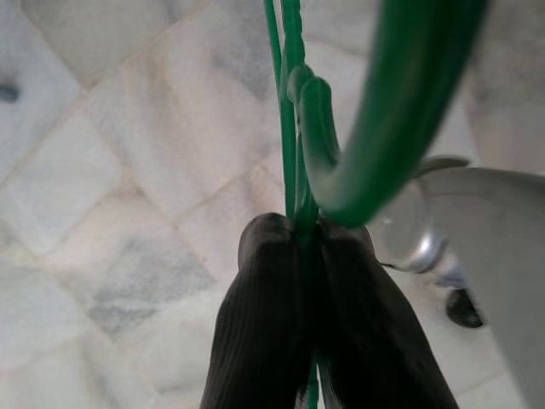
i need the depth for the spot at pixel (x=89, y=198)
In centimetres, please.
The camera is 65.9 cm from the spot at pixel (x=89, y=198).
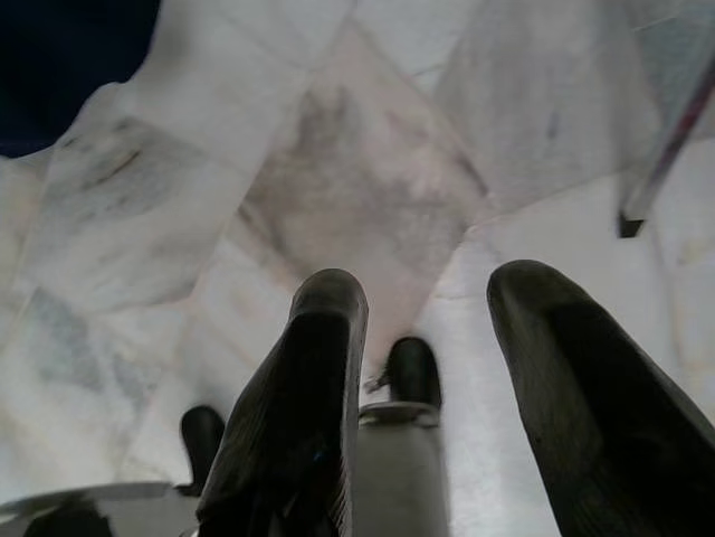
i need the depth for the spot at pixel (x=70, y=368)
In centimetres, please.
The camera is 71.2 cm from the spot at pixel (x=70, y=368).
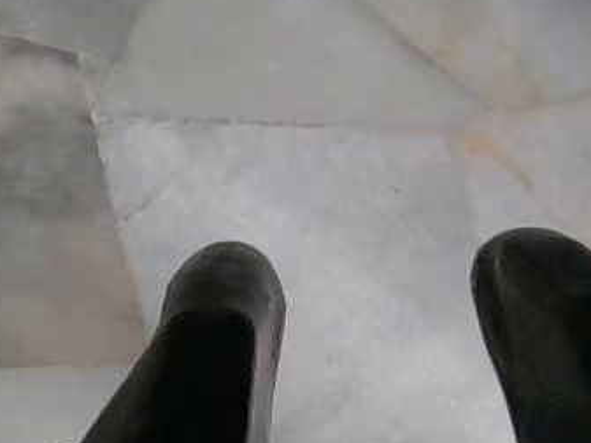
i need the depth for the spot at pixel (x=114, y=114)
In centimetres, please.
The camera is 65.7 cm from the spot at pixel (x=114, y=114).
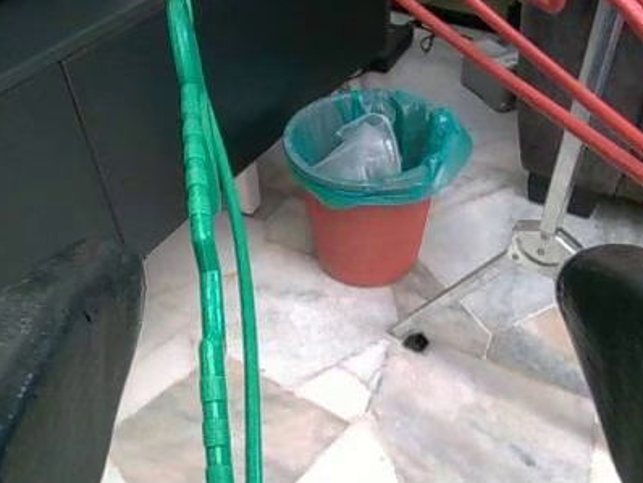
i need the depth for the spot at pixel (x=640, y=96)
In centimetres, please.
The camera is 105.0 cm from the spot at pixel (x=640, y=96).
